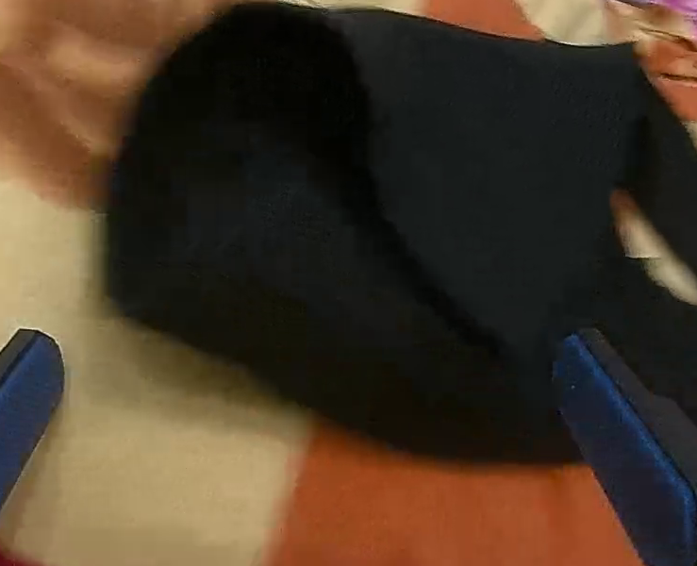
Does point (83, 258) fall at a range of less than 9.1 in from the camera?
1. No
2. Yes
2.

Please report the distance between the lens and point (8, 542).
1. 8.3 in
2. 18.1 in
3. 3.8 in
3.

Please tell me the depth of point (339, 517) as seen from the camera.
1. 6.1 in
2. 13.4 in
1.

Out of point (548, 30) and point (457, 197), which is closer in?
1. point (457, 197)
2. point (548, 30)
1.

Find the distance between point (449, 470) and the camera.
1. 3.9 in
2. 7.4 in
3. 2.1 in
2.

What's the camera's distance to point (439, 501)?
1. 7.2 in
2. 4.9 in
1.

